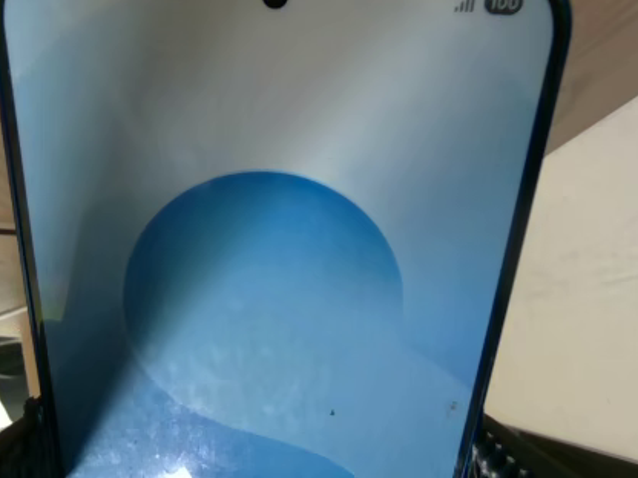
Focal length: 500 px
Q: Shift needed to aim at the phone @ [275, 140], excluding any forward motion? Round it.
A: right by 0.00 m, up by 0.06 m
